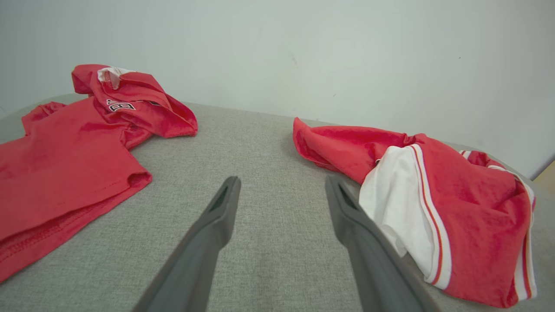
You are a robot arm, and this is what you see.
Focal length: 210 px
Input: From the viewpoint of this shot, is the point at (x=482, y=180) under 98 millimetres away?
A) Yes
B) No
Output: B
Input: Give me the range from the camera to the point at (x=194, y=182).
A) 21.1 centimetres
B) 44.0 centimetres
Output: A
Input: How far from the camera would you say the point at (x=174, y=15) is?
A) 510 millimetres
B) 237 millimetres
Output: A
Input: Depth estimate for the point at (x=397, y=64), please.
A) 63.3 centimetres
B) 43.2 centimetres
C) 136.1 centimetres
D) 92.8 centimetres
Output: A
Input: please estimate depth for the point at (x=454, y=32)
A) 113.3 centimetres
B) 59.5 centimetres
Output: B
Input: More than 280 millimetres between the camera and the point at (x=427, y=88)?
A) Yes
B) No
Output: A
